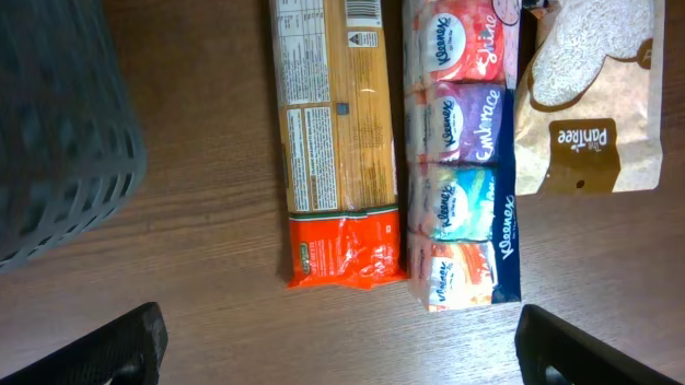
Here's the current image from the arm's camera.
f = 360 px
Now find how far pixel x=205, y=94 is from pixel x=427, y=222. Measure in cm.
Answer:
19.8 cm
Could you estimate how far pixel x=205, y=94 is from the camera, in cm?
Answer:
27.9 cm
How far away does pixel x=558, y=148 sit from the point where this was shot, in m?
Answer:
0.291 m
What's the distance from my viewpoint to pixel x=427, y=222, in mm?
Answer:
257 mm
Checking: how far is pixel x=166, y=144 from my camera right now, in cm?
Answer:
28.0 cm
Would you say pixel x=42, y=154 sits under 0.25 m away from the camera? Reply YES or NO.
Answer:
YES
